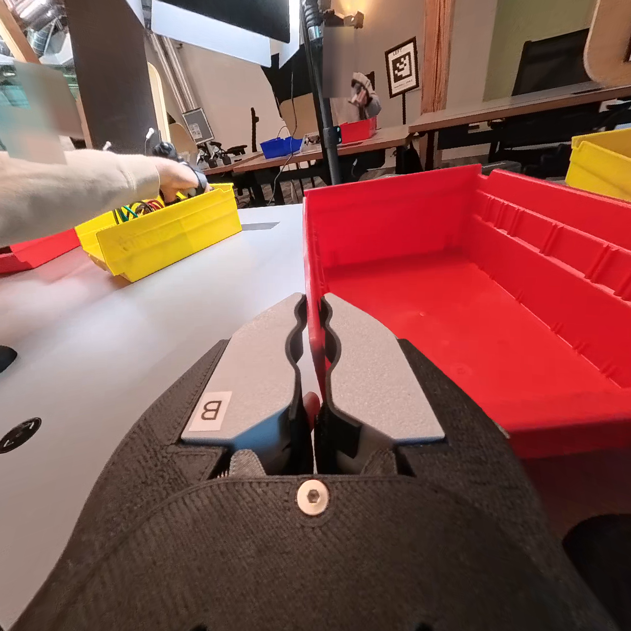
1. Could you tell me how far apart the yellow bin at (164, 235) and point (402, 140) really are, in cm?
144.4 cm.
2. Estimate the distance between the camera and the grey tabletop at (120, 340). Report lengths in cm.
35.0 cm.
3. Could you check if point (329, 143) is closer to the camera than 200 cm?
Yep.
4. What is the depth value of the yellow bin at (164, 235), in cm?
51.2 cm.
5. Give the depth of point (442, 449) relative to the camera. Report lengths in cm.
6.1 cm.
6. Could you tell me how far apart the red bin at (444, 307) and the grey tabletop at (120, 340) really are, in cm?
40.0 cm.
7. Looking at this photo, what's the depth of the red bin at (444, 307), in cm?
26.9 cm.
8. How far away from the viewer does point (402, 140) sit, in cm?
144.1 cm.
